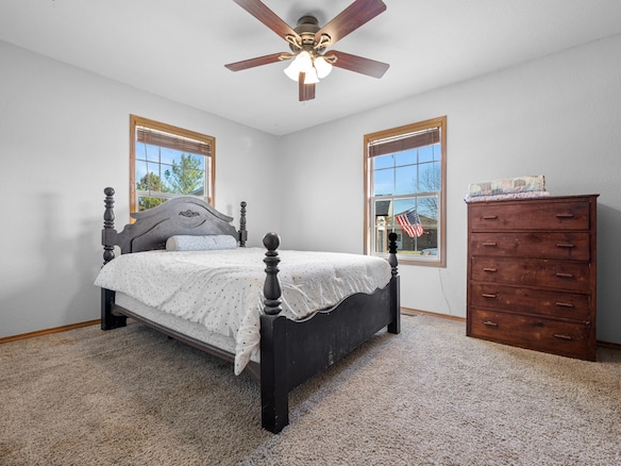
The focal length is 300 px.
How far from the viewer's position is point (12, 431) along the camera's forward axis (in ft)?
4.70

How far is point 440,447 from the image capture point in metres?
1.36

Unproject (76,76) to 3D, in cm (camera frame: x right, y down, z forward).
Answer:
(-239, -160, 299)

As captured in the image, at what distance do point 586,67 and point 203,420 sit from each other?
13.2ft

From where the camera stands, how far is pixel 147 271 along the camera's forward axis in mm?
2395

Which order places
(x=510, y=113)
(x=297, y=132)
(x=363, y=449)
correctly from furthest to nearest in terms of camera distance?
1. (x=297, y=132)
2. (x=510, y=113)
3. (x=363, y=449)

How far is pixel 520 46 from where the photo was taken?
105 inches

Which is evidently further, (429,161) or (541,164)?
(429,161)

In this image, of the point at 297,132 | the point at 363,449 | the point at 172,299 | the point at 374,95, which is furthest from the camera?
the point at 297,132

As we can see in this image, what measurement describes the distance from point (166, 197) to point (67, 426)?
2744 millimetres

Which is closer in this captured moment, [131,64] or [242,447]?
[242,447]

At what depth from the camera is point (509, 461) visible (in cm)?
128

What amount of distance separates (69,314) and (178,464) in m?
2.55

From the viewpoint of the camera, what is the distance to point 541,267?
2445 millimetres

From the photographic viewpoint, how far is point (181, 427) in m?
1.48

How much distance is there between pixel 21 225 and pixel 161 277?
1636mm

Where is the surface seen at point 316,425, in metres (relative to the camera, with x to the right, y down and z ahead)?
(0.03, 0.98, 1.51)

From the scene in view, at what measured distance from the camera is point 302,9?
2.19m

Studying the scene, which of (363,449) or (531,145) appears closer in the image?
(363,449)

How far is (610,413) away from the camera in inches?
63.6

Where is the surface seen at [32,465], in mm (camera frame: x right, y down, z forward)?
(-1166, 975, 1230)

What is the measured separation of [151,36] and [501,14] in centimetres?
282

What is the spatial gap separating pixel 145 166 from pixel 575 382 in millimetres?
4427
